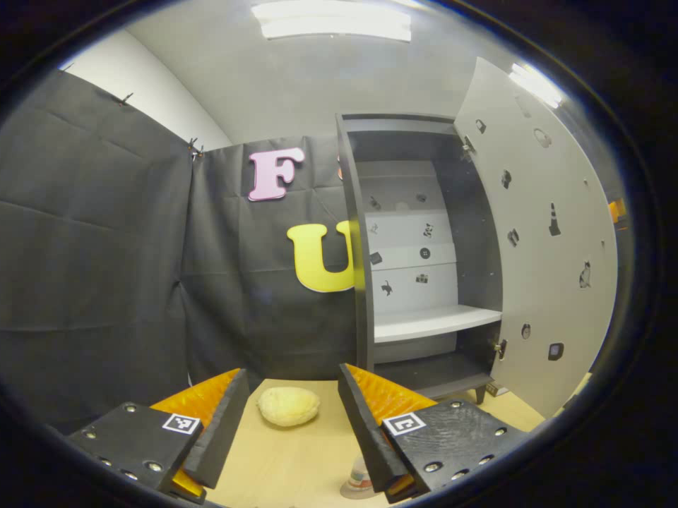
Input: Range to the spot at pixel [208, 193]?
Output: 0.972 m
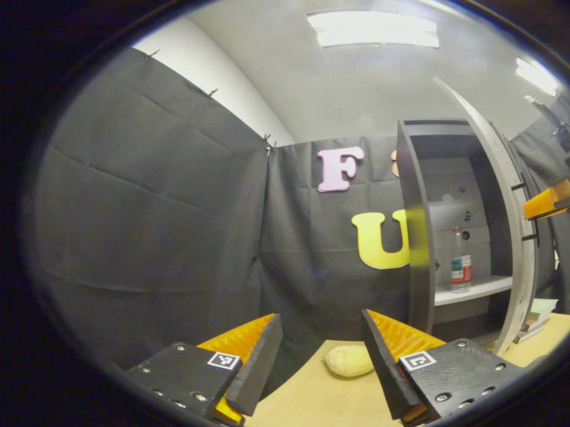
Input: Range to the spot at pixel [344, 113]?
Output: 2.156 m
